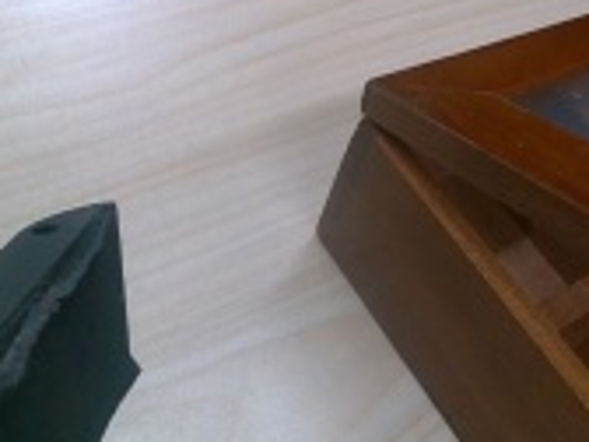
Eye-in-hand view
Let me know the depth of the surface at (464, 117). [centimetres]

18.1 centimetres

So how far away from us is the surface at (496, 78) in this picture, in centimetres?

19.6 centimetres

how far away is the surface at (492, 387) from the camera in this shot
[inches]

7.3 inches

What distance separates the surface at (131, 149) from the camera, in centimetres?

23.8 centimetres

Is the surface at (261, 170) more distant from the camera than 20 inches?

No

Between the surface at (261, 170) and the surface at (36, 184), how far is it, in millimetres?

68 millimetres

